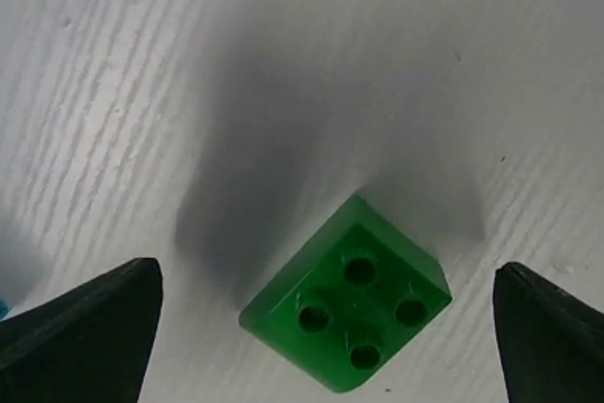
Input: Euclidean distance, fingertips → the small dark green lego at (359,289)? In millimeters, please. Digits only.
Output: 14
